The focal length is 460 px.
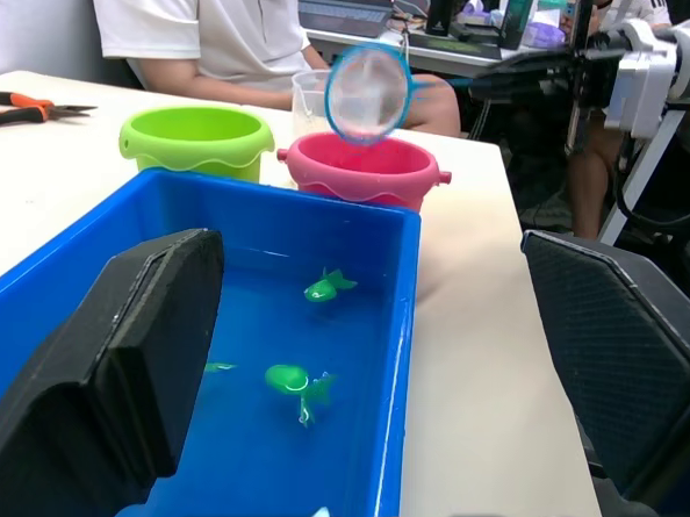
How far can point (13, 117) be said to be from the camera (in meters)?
0.547

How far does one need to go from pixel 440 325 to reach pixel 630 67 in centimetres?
20.6

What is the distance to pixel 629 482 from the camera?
6.6 centimetres

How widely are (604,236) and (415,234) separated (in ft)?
4.148

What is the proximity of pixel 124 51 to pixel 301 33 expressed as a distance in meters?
0.398

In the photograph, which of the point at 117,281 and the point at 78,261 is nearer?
the point at 117,281

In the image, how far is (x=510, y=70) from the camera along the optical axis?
0.328m

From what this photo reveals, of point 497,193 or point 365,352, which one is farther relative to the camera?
point 497,193

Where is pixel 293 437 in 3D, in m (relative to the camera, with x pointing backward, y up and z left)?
(-0.217, -0.087, 0.025)

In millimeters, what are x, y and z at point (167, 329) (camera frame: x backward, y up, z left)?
(-65, -10, 26)

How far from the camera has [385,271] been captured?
0.311 m

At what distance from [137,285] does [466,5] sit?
1.754 metres

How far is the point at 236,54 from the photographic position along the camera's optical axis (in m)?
0.879

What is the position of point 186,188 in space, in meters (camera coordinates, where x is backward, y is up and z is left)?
(-0.314, 0.048, 0.110)

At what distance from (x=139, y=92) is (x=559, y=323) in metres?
0.787

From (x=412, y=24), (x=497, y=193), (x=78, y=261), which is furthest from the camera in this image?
(x=412, y=24)

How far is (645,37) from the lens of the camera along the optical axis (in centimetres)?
29.1

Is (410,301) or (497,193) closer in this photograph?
(410,301)

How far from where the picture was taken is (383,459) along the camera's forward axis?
0.148 meters

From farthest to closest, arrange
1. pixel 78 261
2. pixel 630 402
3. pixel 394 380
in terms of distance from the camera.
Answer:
pixel 78 261 → pixel 394 380 → pixel 630 402

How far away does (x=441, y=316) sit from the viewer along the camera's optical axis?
33.4cm

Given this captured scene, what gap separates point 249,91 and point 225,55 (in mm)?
161

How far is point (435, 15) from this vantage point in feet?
4.295
